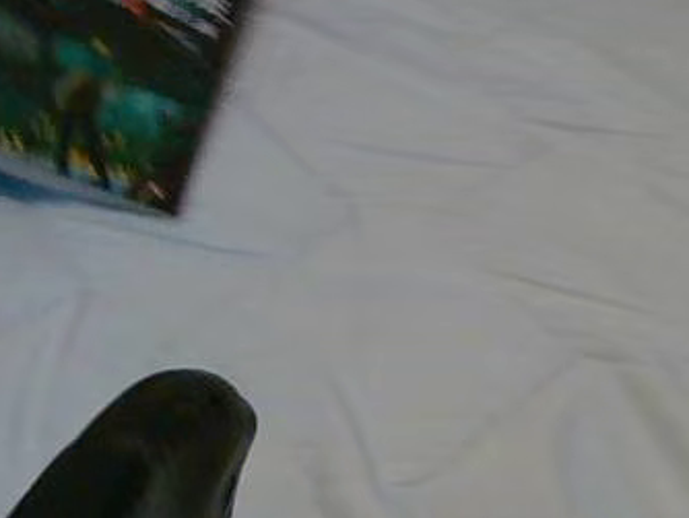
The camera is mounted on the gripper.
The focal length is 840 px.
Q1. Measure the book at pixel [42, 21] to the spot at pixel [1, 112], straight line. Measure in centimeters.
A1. 5 centimeters

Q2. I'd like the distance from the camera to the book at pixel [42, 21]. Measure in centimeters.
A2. 37 centimeters

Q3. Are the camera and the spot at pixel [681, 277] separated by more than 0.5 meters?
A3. no

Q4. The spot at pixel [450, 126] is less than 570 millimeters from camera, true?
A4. yes

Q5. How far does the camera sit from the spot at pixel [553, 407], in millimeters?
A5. 290 millimeters

